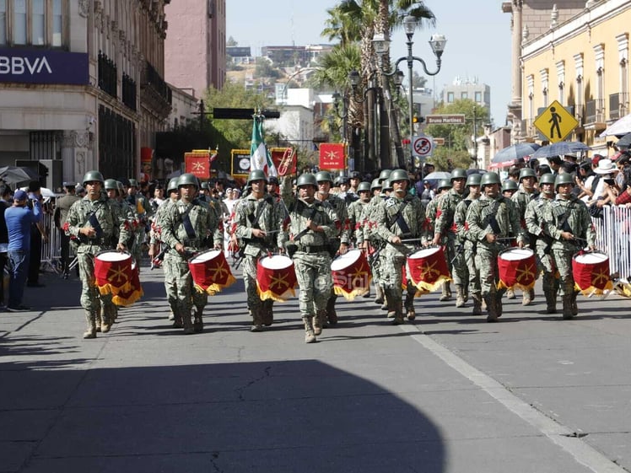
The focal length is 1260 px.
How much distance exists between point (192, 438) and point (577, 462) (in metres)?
2.51

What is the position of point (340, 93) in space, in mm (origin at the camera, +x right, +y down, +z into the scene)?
(1432, -8251, 72505)

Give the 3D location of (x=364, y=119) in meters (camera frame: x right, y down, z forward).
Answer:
(2.26, -5.36, 57.63)

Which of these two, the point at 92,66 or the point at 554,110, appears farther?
the point at 92,66

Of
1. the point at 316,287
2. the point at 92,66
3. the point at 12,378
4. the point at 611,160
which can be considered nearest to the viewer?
the point at 12,378

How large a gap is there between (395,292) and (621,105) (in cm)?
3257

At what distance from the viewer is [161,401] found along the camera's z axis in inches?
384

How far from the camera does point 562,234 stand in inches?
611

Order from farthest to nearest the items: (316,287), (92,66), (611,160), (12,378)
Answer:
1. (92,66)
2. (611,160)
3. (316,287)
4. (12,378)

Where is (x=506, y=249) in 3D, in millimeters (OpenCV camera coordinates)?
(2404, 159, 15860)

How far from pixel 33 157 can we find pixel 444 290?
948 inches

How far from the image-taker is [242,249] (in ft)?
49.7

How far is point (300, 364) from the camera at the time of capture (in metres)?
11.7

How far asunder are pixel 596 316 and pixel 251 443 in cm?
878

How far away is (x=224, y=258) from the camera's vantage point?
14.5 m

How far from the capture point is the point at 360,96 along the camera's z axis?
193 feet

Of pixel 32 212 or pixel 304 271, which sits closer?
pixel 304 271

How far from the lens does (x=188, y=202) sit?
15.1 m

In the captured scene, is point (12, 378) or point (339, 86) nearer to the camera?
point (12, 378)

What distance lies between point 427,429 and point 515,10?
6422 cm

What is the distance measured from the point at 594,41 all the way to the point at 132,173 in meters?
20.3

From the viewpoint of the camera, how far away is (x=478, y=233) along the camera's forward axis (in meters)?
15.9

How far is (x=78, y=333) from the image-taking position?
1516 cm
